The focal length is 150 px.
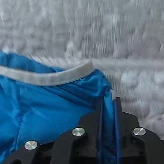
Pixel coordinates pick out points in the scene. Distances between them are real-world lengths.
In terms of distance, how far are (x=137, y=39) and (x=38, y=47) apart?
10.4 cm

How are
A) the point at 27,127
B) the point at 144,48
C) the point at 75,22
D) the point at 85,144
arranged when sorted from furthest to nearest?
1. the point at 75,22
2. the point at 144,48
3. the point at 27,127
4. the point at 85,144

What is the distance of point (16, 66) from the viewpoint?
0.14 metres

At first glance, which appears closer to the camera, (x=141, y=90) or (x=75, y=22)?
(x=141, y=90)

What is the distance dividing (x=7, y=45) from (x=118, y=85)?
0.427 ft

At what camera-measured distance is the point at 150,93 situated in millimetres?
122

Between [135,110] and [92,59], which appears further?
[92,59]

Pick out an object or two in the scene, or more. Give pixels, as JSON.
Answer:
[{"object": "grey band", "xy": [48, 78]}]

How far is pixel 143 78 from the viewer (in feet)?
0.42

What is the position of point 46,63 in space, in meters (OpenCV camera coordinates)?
(-0.034, -0.017, 0.144)

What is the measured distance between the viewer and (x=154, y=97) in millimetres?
120

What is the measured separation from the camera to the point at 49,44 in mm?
155

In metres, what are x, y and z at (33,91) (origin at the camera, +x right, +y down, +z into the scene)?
(-0.041, 0.009, 0.127)

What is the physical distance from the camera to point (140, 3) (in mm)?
171

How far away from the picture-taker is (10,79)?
0.14 meters

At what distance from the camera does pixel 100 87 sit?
121 mm

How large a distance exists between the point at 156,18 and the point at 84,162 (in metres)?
0.17

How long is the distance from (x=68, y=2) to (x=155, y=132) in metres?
0.18
